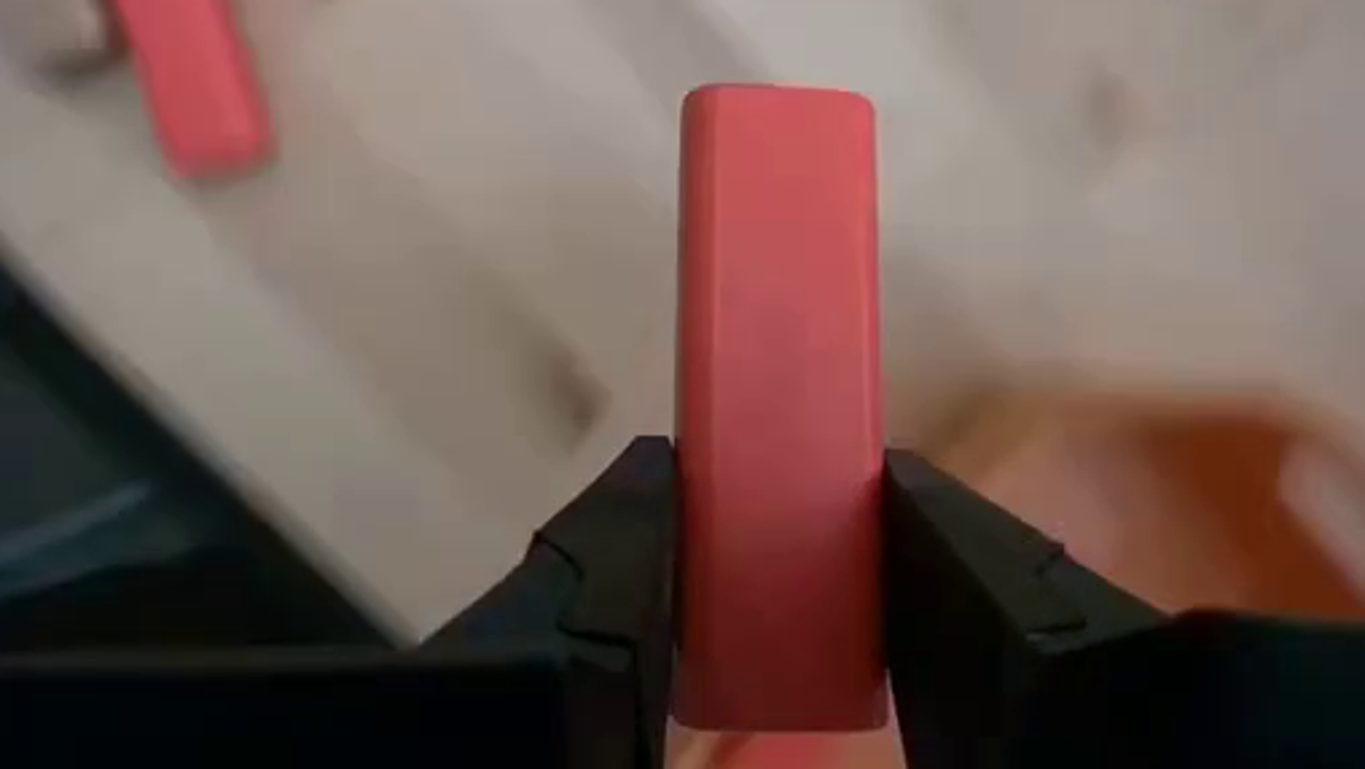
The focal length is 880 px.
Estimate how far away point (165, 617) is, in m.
0.249
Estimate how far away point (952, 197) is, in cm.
25.4
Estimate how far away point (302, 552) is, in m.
0.250
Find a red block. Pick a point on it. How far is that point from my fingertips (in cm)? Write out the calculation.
Where the fingertips would meet: pixel (765, 472), depth ≈ 10.9 cm
Red block: pixel (780, 662), depth ≈ 9.1 cm
Ahead = object depth − fingertip depth = 9.1 − 10.9 = -1.8 cm
Right of the fingertips ≈ 0.0 cm
Down from the fingertips ≈ 1.7 cm
Total distance = √(ahead² + right² + down²) = √((-1.8)² + 0.0² + 1.7²) = 2.5 cm
